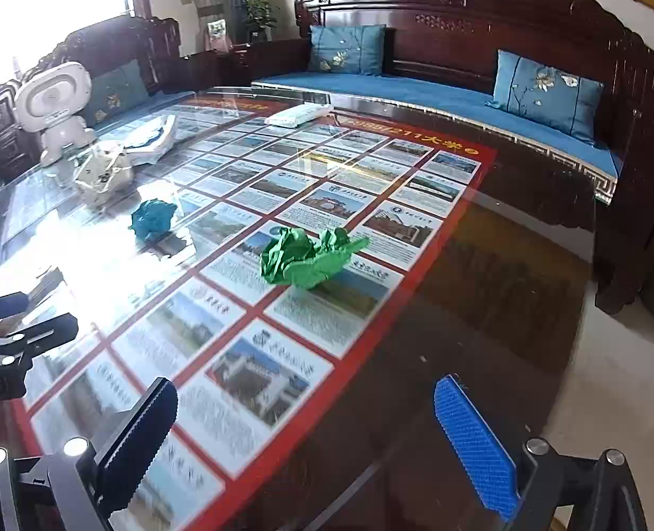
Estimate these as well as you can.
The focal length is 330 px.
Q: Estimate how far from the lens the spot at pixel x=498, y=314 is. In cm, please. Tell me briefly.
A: That's 23.6 cm.
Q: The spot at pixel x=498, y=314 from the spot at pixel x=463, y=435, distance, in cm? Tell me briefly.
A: Just about 18.2 cm.
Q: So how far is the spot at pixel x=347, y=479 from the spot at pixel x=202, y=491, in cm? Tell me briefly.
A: Somewhere around 8.4 cm.
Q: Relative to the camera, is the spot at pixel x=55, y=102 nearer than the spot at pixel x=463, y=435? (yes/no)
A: No
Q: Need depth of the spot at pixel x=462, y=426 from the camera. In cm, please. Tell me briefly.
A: The depth is 8.4 cm.
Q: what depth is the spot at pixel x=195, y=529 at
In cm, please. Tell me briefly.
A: Approximately 12.3 cm.
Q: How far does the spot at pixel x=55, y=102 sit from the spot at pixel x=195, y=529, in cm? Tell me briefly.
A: It's about 108.3 cm.
